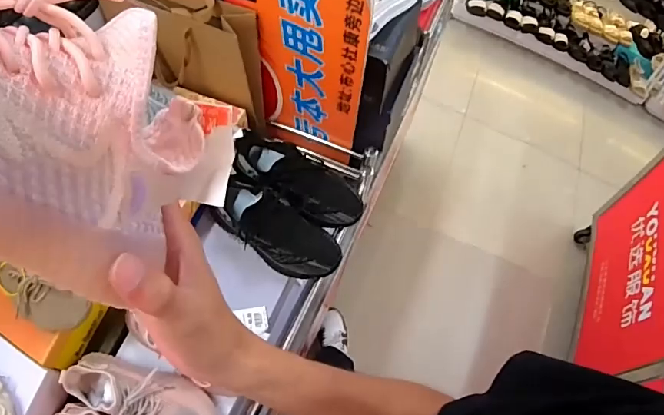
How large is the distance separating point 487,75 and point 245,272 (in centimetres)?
191.1

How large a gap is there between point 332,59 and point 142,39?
0.524m

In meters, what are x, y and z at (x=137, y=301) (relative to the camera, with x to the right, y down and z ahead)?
(-0.087, 0.042, 0.196)

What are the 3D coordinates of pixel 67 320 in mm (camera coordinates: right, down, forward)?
(-359, 155, 560)

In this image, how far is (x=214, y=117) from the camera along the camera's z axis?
226 mm

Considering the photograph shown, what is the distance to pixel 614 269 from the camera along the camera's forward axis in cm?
146.2

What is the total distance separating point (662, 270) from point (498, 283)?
68.3 centimetres

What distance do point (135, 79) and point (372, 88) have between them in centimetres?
57.9

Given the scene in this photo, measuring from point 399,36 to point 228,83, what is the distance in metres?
0.279

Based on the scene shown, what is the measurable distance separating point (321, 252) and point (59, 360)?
1.439ft

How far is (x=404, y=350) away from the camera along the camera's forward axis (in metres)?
1.470

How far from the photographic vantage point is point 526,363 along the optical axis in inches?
14.58

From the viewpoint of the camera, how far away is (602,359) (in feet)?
4.017

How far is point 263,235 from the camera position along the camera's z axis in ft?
2.391

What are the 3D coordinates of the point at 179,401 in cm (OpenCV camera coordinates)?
(-21.3, 27.6, 60.8)

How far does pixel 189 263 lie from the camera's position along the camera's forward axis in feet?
0.819

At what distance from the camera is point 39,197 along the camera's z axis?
15.3 cm

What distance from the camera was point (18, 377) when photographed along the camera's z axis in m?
0.530
